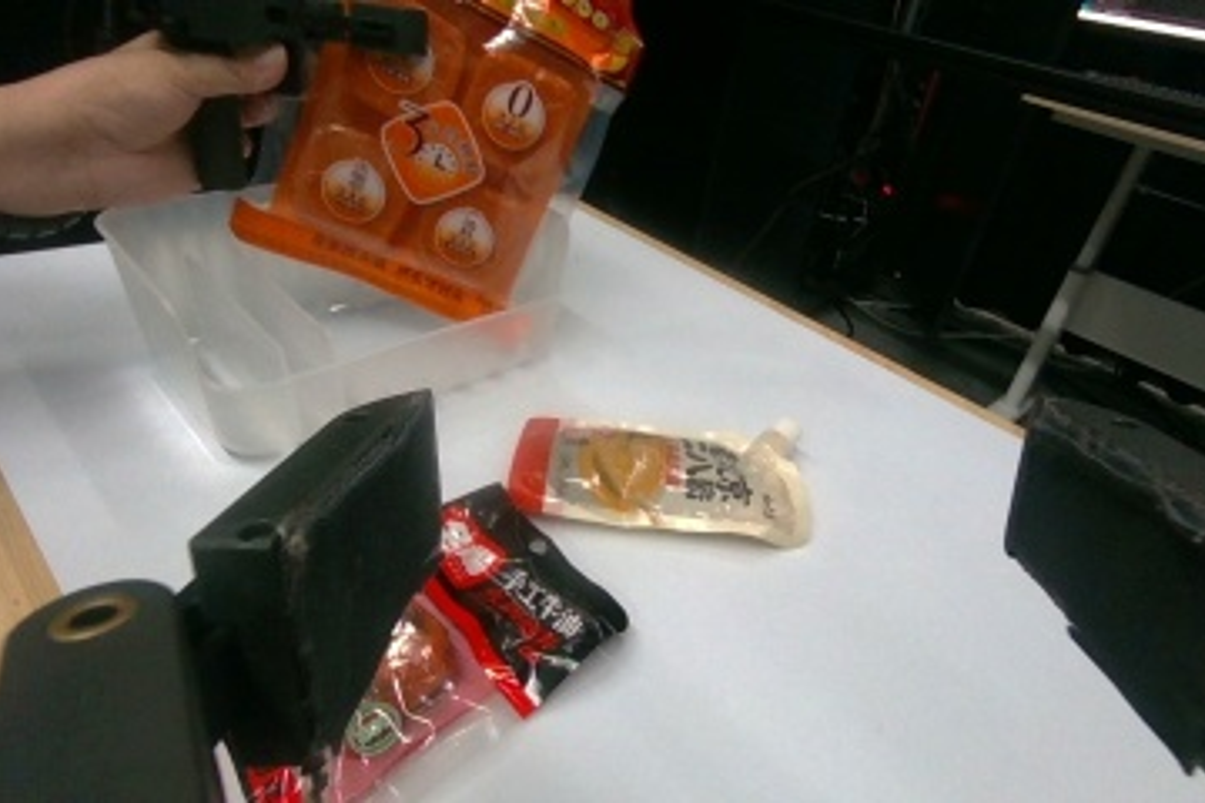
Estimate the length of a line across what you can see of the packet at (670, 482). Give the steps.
Real size ≈ 16.1 cm
Endpoints: (510, 480), (801, 485)
Size in the image = √((801 − 510)² + (485 − 480)²) = 291 px
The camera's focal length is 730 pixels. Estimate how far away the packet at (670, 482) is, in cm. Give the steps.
Depth = focal length × real size ÷ size in the image = 730 × 16.1 ÷ 291 = 40.4 cm
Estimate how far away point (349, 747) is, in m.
0.248
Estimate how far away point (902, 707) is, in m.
0.313
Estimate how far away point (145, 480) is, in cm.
35.4
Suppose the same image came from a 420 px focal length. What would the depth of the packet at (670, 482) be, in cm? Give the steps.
Depth = focal length × real size ÷ size in the image = 420 × 16.1 ÷ 291 = 23.2 cm
